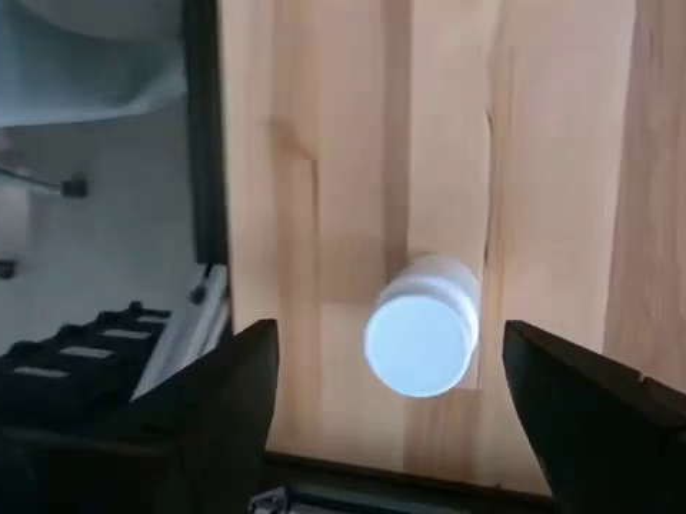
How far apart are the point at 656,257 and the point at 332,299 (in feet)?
0.469

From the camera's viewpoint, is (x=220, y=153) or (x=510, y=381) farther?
(x=220, y=153)

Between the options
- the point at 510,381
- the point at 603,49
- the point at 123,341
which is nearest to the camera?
the point at 510,381

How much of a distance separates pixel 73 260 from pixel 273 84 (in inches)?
49.11

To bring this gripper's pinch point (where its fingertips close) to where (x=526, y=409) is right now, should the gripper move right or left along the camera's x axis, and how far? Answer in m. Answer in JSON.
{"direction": "right", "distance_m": 0.023}

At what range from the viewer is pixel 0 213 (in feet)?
4.267

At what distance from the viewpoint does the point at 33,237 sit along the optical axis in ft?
4.208

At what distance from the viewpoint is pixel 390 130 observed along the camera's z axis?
0.209m

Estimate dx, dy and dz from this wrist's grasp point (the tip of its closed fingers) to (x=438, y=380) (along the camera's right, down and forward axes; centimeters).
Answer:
(1.7, 2.1, 3.9)

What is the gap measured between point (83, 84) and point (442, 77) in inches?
28.61

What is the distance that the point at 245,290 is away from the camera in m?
0.244

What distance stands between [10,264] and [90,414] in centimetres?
128.9

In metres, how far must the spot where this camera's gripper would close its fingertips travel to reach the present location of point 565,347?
0.036

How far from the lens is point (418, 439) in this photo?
0.228 m

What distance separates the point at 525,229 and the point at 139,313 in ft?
1.187

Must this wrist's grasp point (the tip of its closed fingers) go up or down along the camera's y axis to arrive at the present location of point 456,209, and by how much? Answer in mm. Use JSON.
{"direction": "up", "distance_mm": 40}

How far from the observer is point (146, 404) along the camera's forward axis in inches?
2.60

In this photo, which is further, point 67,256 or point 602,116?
point 67,256

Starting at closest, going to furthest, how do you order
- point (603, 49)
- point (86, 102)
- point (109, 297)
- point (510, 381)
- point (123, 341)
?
point (510, 381), point (603, 49), point (123, 341), point (86, 102), point (109, 297)

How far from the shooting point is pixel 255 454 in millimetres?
88

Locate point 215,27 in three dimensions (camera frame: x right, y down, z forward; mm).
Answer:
(-62, -112, 227)

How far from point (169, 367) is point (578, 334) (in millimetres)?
185

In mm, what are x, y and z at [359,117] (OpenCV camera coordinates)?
(8, -64, 212)

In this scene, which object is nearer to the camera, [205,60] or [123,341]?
[205,60]

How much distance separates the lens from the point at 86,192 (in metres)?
1.206

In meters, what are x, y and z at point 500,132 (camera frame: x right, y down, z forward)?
(0.067, -0.053, 0.195)

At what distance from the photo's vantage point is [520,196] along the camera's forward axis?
0.645 feet
